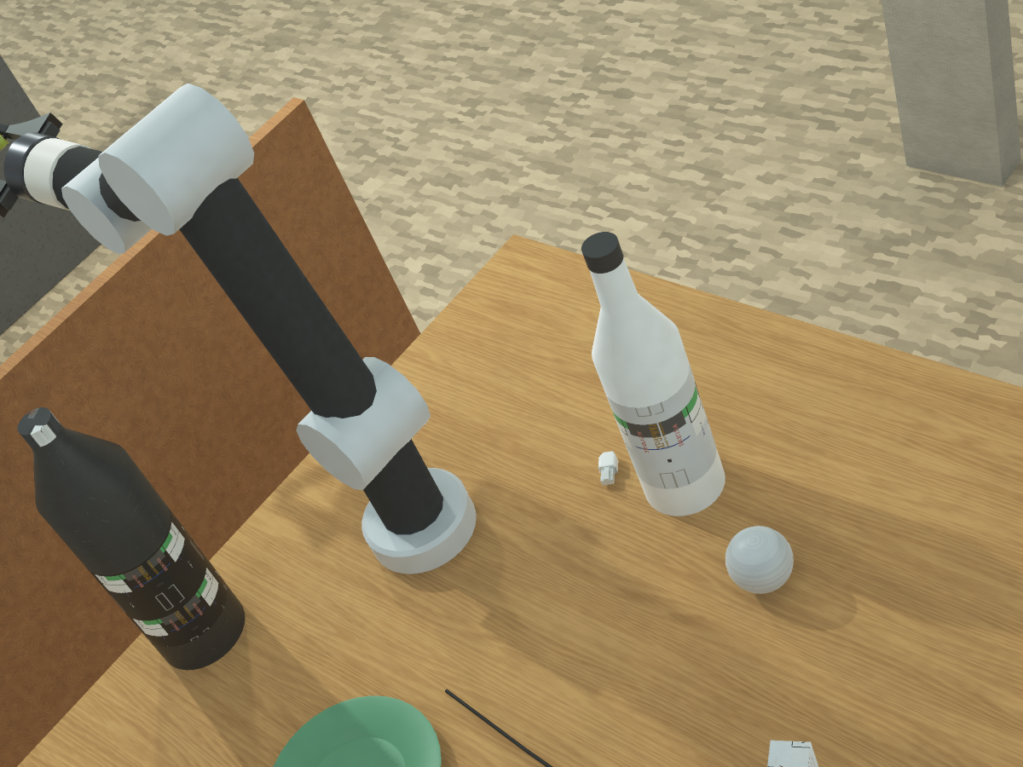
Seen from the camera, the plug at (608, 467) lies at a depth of 1.37 m.
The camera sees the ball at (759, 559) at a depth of 1.20 m.
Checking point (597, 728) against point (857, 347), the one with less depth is point (597, 728).
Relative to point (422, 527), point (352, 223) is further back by 0.55 m.
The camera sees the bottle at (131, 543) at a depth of 1.25 m.
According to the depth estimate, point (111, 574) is 1.27 m from the camera.
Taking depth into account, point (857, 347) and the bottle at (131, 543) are 0.70 m apart.
